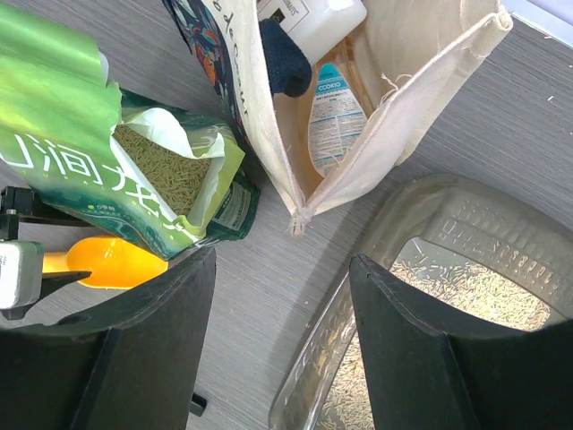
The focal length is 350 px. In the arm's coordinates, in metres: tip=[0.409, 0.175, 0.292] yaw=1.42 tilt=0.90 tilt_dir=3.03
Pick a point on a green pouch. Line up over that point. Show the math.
Green pouch: pixel (63, 109)
Going straight down, the gripper lands at: (296, 234)
Error right in the image ~ -0.119 m
Error up in the image ~ 0.074 m
Image right, in the arm's axes = (cos(yaw), sin(yaw)) = (cos(1.42), sin(1.42)) = (0.150, 0.989)
Image up, in the arm's axes = (-sin(yaw), cos(yaw)) = (-0.989, 0.150)
Move = error right * image right + error up * image up = -0.119 * (0.150, 0.989) + 0.074 * (-0.989, 0.150) = (-0.091, -0.107) m
Goal = tip + move = (0.409, 0.175) + (-0.091, -0.107) = (0.318, 0.068) m
Length of the move = sqrt((-0.091)**2 + (-0.107)**2) = 0.140 m
Already lined up (within 0.02 m)? 0.140 >= 0.02, so no
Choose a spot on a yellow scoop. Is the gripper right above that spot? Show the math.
Yellow scoop: pixel (118, 264)
Going straight down, the gripper lands at: (296, 234)
Error right in the image ~ -0.207 m
Error up in the image ~ -0.037 m
Image right, in the arm's axes = (cos(yaw), sin(yaw)) = (cos(1.42), sin(1.42)) = (0.150, 0.989)
Image up, in the arm's axes = (-sin(yaw), cos(yaw)) = (-0.989, 0.150)
Move = error right * image right + error up * image up = -0.207 * (0.150, 0.989) + (-0.037) * (-0.989, 0.150) = (0.006, -0.210) m
Goal = tip + move = (0.409, 0.175) + (0.006, -0.210) = (0.415, -0.035) m
Length of the move = sqrt(0.006**2 + (-0.210)**2) = 0.210 m
Lined up (within 0.02 m)? 0.210 >= 0.02, so no
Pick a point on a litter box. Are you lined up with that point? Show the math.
Litter box: pixel (464, 242)
Going straight down, the gripper lands at: (296, 234)
Error right in the image ~ 0.164 m
Error up in the image ~ -0.003 m
Image right, in the arm's axes = (cos(yaw), sin(yaw)) = (cos(1.42), sin(1.42)) = (0.150, 0.989)
Image up, in the arm's axes = (-sin(yaw), cos(yaw)) = (-0.989, 0.150)
Move = error right * image right + error up * image up = 0.164 * (0.150, 0.989) + (-0.003) * (-0.989, 0.150) = (0.028, 0.162) m
Goal = tip + move = (0.409, 0.175) + (0.028, 0.162) = (0.437, 0.337) m
Length of the move = sqrt(0.028**2 + 0.162**2) = 0.164 m
Lined up (within 0.02 m)? 0.164 >= 0.02, so no
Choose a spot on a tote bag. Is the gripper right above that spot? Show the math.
Tote bag: pixel (418, 48)
Going straight down, the gripper lands at: (296, 234)
Error right in the image ~ 0.086 m
Error up in the image ~ 0.132 m
Image right, in the arm's axes = (cos(yaw), sin(yaw)) = (cos(1.42), sin(1.42)) = (0.150, 0.989)
Image up, in the arm's axes = (-sin(yaw), cos(yaw)) = (-0.989, 0.150)
Move = error right * image right + error up * image up = 0.086 * (0.150, 0.989) + 0.132 * (-0.989, 0.150) = (-0.118, 0.105) m
Goal = tip + move = (0.409, 0.175) + (-0.118, 0.105) = (0.291, 0.280) m
Length of the move = sqrt((-0.118)**2 + 0.105**2) = 0.158 m
Lined up (within 0.02 m)? 0.158 >= 0.02, so no
